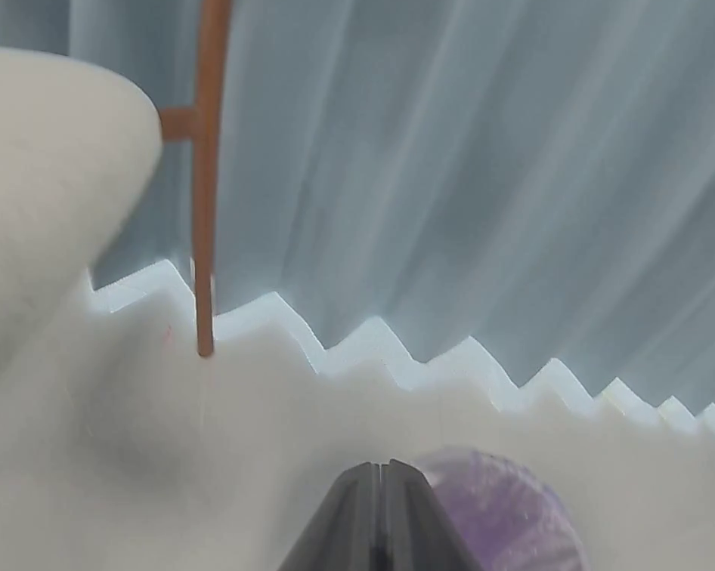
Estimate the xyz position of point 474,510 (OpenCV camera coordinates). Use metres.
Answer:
(0.105, 0.207, 0.320)

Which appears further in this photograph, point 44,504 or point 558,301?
point 558,301

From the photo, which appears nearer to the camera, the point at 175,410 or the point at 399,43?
the point at 399,43

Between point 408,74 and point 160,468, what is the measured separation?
0.57 metres

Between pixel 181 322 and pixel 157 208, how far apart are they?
0.20 meters

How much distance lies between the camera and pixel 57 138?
0.16 m

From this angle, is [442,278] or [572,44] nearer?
[572,44]

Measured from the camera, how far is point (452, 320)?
613 millimetres

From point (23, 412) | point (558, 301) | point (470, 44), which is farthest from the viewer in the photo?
point (558, 301)

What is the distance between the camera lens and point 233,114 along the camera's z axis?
1.371ft

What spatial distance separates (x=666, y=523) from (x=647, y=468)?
12.8 cm

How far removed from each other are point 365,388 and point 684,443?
0.83m

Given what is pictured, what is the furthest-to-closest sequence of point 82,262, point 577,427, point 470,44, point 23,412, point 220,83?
point 577,427, point 23,412, point 470,44, point 220,83, point 82,262

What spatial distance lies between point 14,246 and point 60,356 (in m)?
0.53

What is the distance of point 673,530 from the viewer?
0.56m

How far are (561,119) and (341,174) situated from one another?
287 millimetres

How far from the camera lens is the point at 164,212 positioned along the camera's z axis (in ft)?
1.91

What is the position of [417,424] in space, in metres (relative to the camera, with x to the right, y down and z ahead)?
(0.099, 0.234, 0.632)

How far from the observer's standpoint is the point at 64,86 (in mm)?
213

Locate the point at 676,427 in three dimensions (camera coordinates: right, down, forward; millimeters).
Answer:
(807, 373, 785)

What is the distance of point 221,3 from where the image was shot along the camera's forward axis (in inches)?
10.74

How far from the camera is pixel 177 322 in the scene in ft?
2.08

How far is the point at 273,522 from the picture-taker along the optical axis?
1.498 ft
